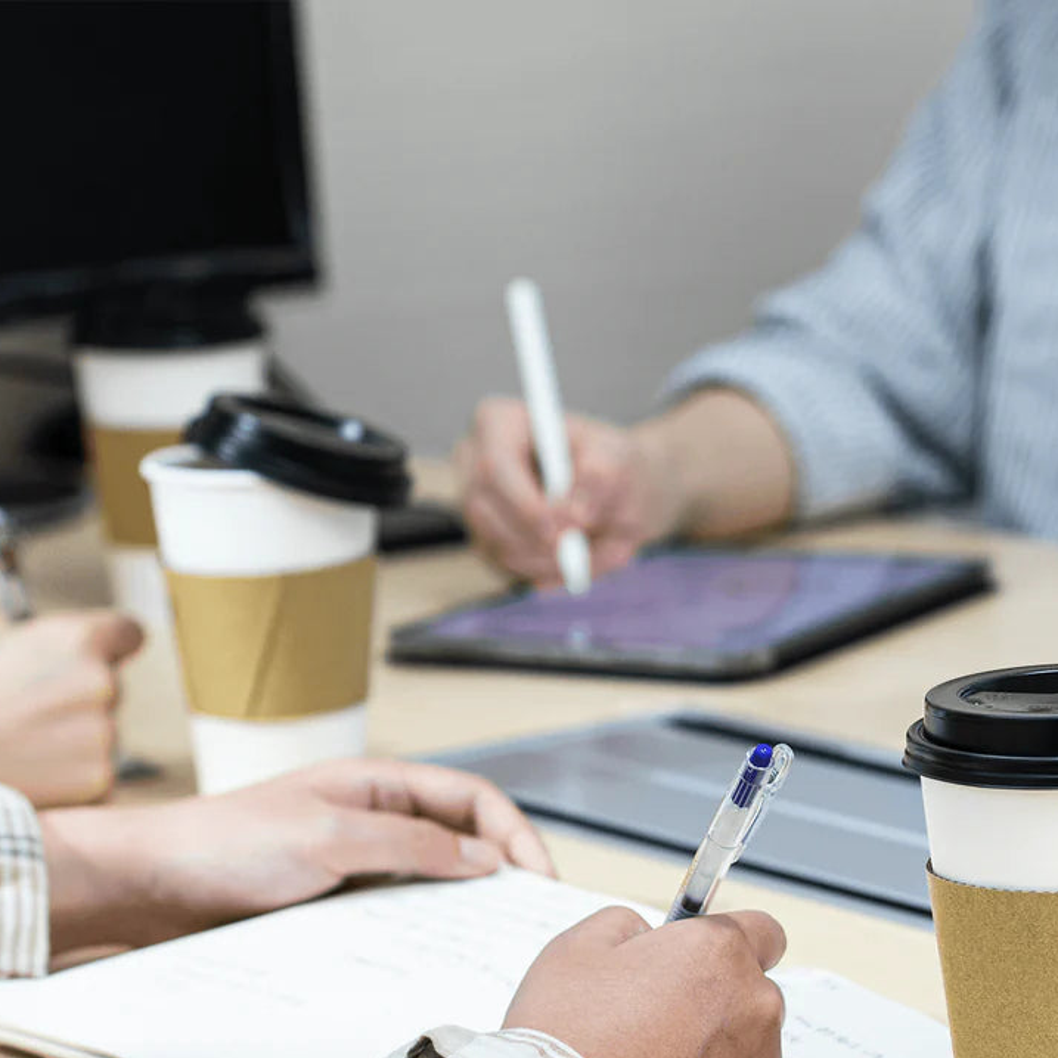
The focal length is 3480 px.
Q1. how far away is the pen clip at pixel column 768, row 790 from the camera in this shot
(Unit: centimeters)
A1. 96.7 centimeters

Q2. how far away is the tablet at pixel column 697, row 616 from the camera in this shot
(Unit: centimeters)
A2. 162.7 centimeters

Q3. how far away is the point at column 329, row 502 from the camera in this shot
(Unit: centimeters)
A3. 134.1 centimeters

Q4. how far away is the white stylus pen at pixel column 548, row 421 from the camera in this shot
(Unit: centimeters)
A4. 173.8 centimeters

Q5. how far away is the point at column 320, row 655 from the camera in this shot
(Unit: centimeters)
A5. 136.3 centimeters

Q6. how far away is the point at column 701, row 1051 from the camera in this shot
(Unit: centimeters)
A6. 94.5 centimeters

